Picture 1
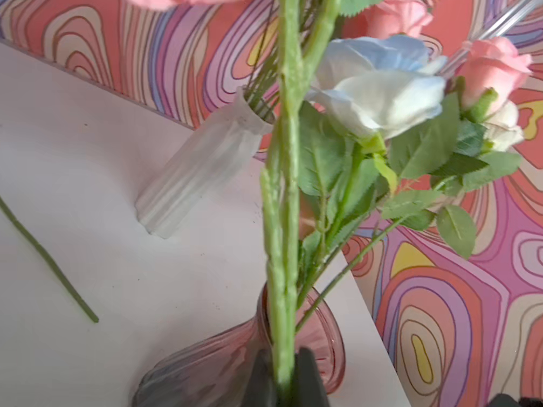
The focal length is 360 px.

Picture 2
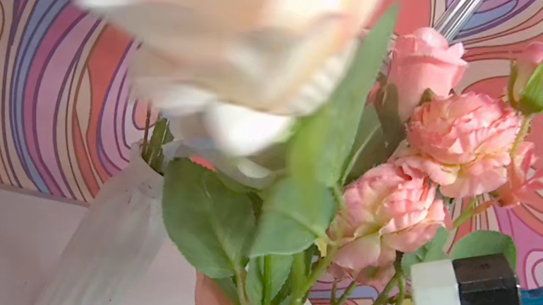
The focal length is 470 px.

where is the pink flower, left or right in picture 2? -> Right.
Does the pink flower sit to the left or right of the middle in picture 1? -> Right.
